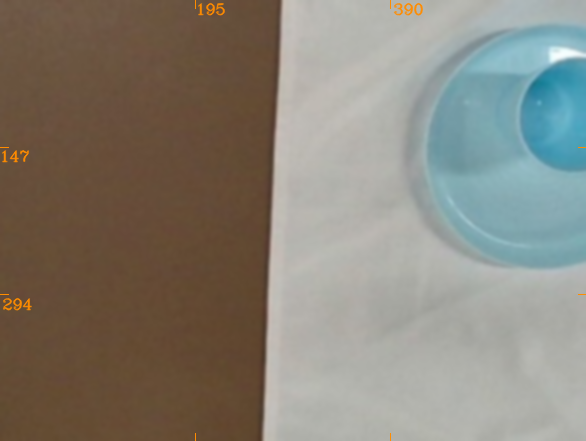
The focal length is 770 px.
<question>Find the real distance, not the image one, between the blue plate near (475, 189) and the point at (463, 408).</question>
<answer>approx 18.2 centimetres</answer>
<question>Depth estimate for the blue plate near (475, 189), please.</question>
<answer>The camera is 61.1 centimetres from the blue plate near (475, 189).</answer>
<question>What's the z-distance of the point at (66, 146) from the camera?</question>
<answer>It's roughly 59.9 centimetres from the lens.</answer>
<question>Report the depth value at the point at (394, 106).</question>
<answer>Looks like 60.0 centimetres.</answer>
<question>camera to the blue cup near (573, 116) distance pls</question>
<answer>Estimated at 59.7 centimetres.</answer>
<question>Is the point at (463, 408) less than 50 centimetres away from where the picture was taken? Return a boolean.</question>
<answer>false</answer>
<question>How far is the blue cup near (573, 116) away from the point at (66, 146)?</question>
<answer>It's about 39.1 centimetres.</answer>
